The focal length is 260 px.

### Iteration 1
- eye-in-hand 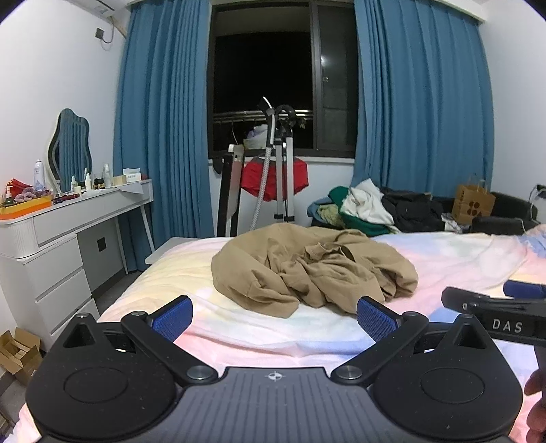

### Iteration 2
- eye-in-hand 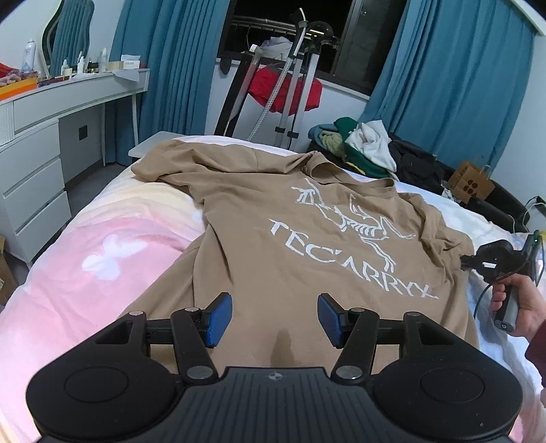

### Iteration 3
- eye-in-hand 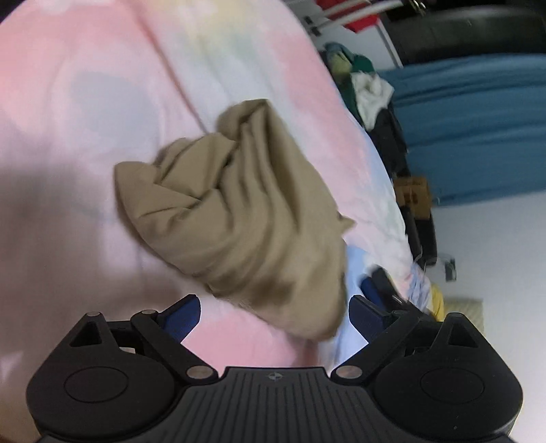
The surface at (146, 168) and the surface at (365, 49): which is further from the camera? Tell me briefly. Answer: The surface at (365, 49), I'd say.
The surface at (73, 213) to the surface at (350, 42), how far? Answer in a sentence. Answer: My estimate is 175 cm.
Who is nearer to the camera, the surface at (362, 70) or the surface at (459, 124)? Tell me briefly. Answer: Should be the surface at (362, 70).
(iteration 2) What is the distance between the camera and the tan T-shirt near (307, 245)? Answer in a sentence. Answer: It's about 35 cm away.
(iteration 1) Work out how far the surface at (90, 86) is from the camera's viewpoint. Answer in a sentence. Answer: Its depth is about 128 cm.
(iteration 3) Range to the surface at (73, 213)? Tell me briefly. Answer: Close to 11 cm.
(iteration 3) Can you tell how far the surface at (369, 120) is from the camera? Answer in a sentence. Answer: Its depth is about 112 cm.
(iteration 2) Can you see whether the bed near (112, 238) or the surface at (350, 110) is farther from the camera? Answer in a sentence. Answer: My answer is the surface at (350, 110).
